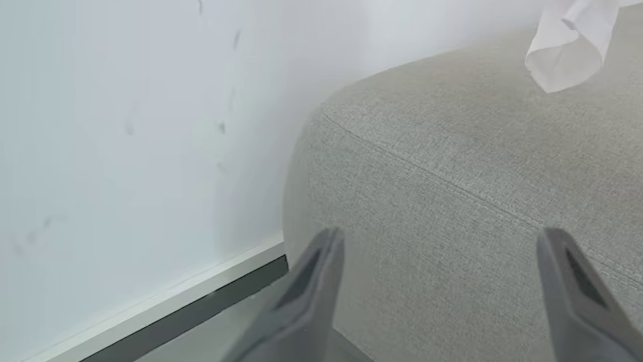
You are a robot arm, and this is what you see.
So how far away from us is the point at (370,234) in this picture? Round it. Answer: 42 cm or so.
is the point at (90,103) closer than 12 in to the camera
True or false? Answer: False.
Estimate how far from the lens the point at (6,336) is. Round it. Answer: The point at (6,336) sits about 52 cm away.
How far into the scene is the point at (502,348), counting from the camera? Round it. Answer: Close to 33 cm.
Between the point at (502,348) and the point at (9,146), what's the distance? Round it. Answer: My estimate is 44 cm.
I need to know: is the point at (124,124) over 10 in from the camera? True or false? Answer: True.
